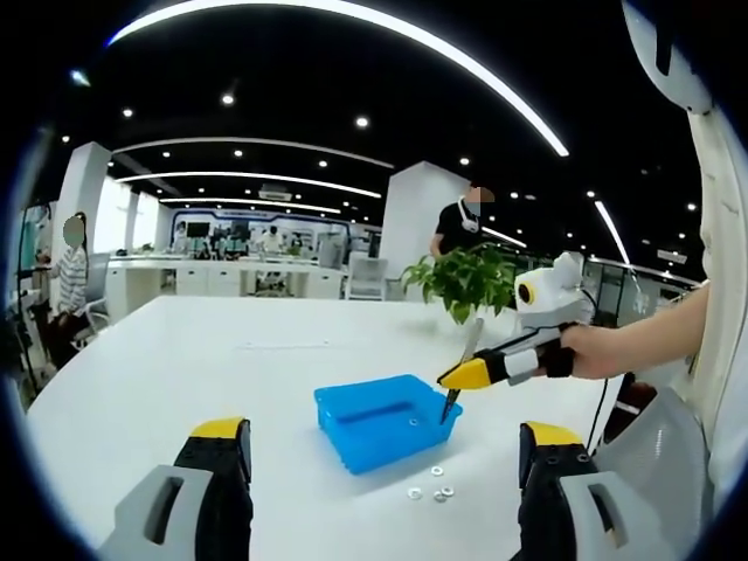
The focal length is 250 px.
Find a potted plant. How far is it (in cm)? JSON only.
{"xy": [473, 279], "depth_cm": 73.5}
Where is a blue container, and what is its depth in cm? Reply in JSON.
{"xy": [378, 423], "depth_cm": 32.7}
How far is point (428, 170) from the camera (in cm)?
320.8
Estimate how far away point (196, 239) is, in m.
4.038
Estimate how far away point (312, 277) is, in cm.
276.8
